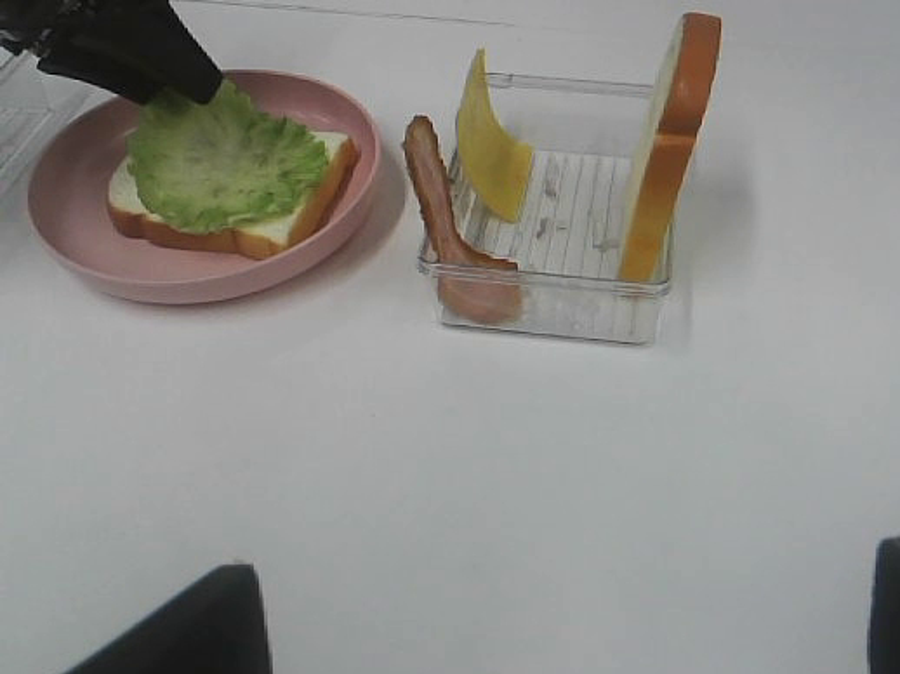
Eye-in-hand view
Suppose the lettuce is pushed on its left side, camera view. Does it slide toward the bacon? yes
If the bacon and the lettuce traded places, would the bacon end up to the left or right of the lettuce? left
